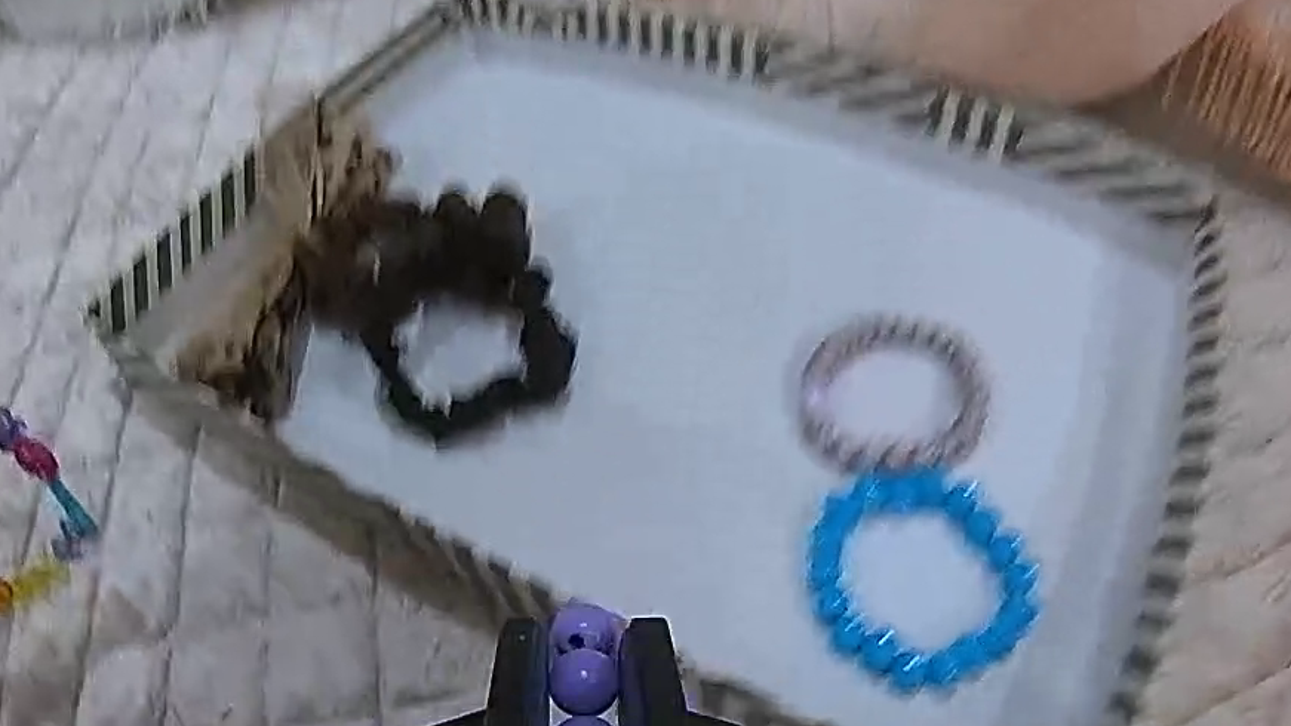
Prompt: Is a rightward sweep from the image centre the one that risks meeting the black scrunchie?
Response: no

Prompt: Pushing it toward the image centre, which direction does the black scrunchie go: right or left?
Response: right

